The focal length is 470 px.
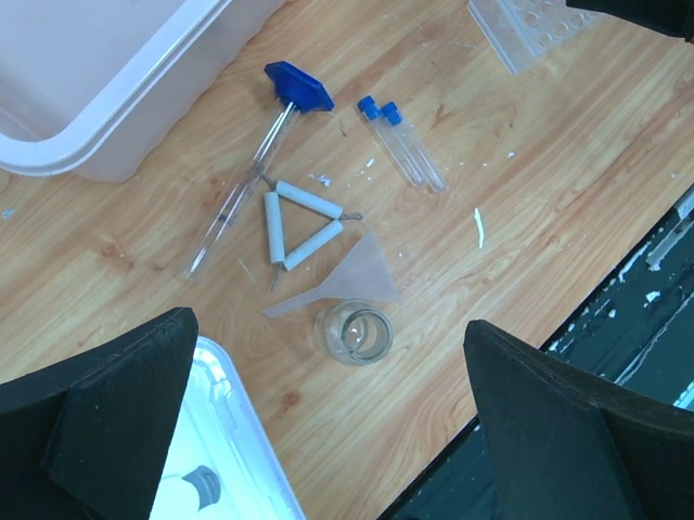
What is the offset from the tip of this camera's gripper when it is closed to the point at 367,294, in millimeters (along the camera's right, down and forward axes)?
(21, 5, 202)

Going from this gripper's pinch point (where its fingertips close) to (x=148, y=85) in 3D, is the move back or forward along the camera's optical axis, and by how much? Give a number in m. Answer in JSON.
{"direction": "forward", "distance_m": 0.069}

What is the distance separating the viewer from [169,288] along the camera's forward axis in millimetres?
344

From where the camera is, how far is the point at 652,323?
1.385 ft

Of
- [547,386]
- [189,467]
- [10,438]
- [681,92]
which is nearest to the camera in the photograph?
[10,438]

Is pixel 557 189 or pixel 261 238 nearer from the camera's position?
pixel 261 238

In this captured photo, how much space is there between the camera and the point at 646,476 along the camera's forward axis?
64 mm

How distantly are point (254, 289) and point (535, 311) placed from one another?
0.236 m

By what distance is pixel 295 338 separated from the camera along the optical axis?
14.17 inches

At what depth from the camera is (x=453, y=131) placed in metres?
0.400

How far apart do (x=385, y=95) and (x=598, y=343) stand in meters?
0.281

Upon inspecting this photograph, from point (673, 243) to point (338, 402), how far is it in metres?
0.339

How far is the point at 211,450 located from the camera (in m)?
0.335

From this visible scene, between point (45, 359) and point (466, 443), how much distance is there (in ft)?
1.074

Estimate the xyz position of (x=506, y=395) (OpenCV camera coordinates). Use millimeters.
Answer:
(38, 33, 114)

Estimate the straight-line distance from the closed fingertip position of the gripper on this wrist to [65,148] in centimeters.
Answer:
14.7

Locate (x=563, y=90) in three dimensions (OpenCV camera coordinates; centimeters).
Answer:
(19.3, -15.2, 42.5)

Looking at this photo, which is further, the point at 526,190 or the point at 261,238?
the point at 526,190

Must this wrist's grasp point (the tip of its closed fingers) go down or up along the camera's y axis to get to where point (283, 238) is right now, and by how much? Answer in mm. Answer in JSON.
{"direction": "up", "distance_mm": 36}

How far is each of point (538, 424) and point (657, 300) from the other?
1.338 feet

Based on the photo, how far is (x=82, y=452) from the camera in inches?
3.23

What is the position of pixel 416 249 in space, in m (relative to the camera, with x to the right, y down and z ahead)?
(0.057, -0.008, 0.385)

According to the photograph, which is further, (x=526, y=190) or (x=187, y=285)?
(x=526, y=190)

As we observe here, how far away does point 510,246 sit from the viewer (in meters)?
0.402

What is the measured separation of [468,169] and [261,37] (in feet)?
0.660

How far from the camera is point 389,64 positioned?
1.290ft

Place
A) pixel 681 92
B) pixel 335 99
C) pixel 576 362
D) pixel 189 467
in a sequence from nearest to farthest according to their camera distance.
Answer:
pixel 189 467
pixel 335 99
pixel 576 362
pixel 681 92
